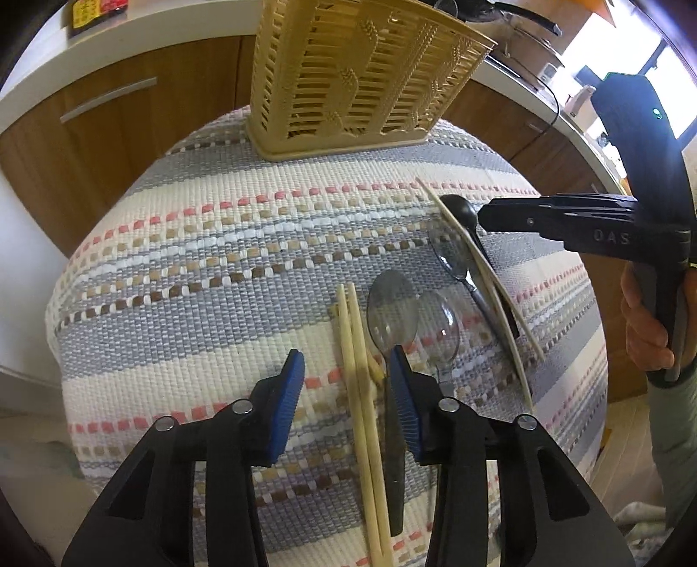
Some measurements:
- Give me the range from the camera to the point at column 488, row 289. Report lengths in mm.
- 202 mm
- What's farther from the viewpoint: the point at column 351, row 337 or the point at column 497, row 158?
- The point at column 497, row 158
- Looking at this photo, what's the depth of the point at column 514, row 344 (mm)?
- 183 mm
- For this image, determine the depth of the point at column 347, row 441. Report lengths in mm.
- 131 mm
